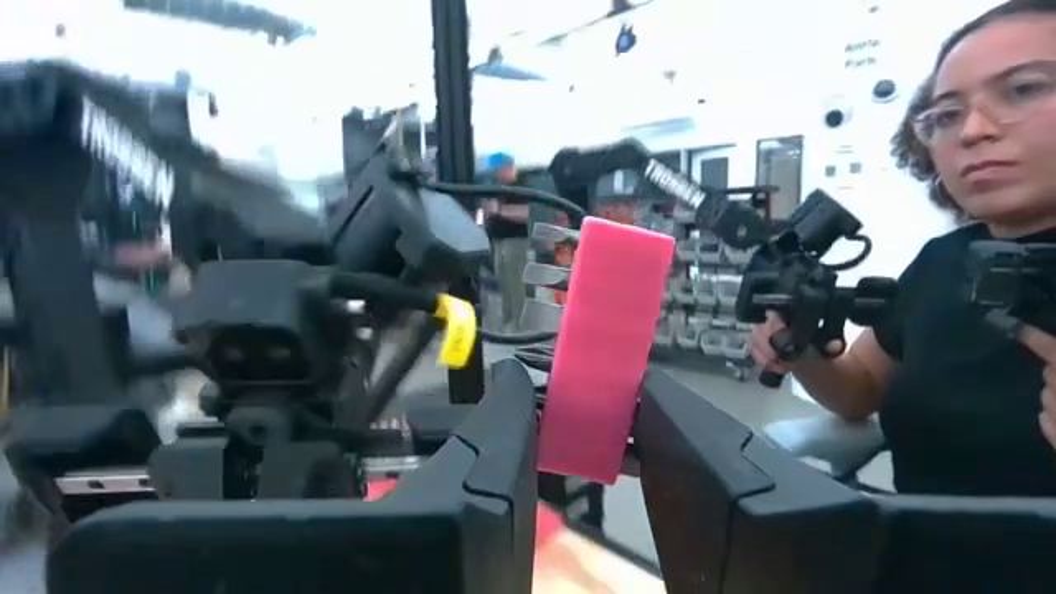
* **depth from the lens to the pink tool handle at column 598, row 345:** 3.8 in
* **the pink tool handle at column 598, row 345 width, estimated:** 0.7 in
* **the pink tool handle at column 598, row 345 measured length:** 1.9 in
